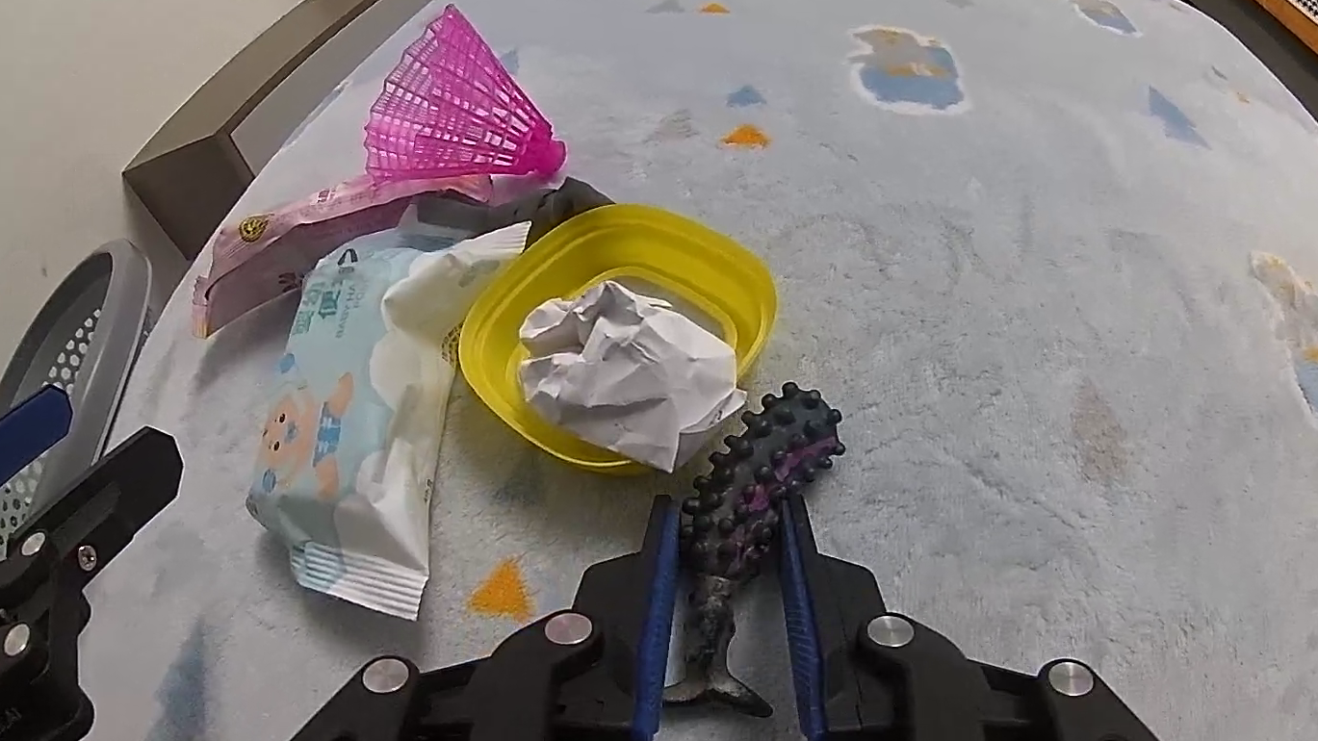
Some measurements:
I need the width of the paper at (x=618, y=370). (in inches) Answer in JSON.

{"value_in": 1.3}

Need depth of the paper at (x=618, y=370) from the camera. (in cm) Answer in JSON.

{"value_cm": 11.6}

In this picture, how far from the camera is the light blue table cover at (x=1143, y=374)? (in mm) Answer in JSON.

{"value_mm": 142}

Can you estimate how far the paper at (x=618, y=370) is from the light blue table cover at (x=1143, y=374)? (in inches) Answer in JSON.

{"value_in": 5.7}

